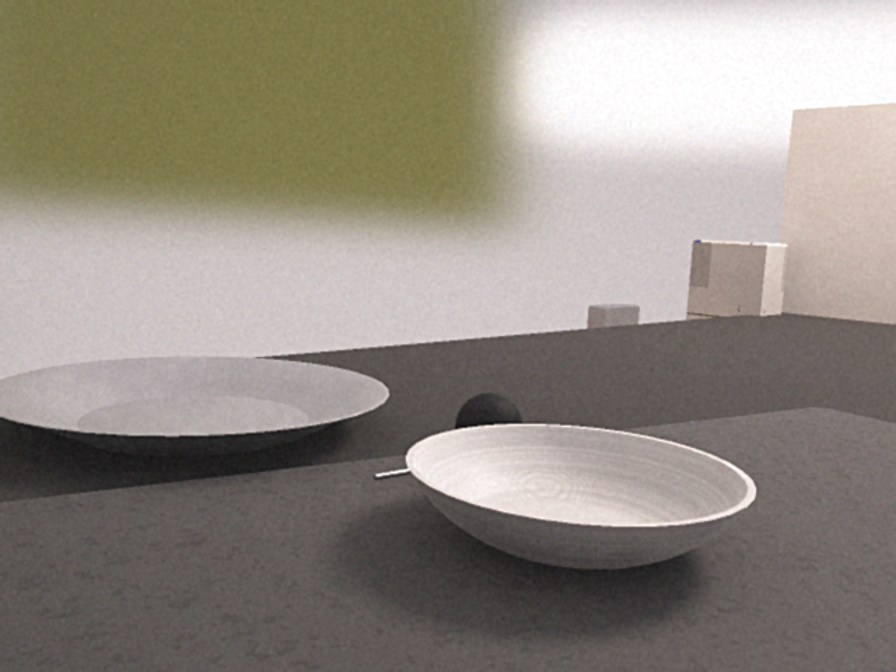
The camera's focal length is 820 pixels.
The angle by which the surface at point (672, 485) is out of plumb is 46°.
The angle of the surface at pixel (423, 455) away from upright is 32°.
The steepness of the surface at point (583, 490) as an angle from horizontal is 29°.
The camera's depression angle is 7°.
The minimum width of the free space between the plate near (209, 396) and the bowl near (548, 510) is 3.0 inches.
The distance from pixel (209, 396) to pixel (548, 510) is 12.1 inches.
